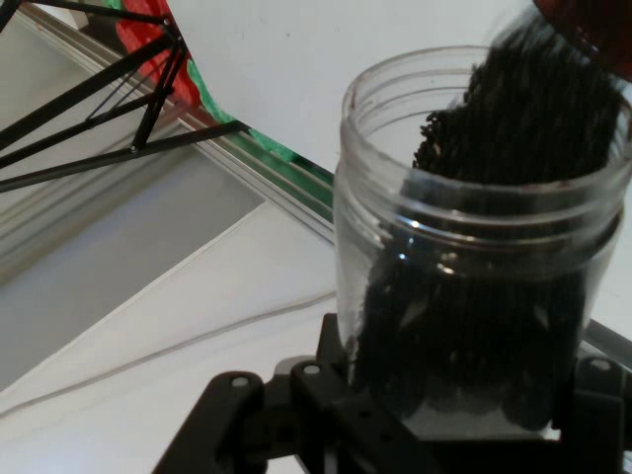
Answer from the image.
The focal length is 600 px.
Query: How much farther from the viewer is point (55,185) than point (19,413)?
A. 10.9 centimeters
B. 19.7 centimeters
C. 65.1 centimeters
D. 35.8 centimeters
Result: D. 35.8 centimeters
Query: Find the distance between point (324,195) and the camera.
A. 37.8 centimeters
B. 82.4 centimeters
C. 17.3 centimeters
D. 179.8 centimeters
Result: B. 82.4 centimeters
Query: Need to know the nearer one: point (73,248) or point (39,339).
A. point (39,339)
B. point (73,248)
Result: A. point (39,339)
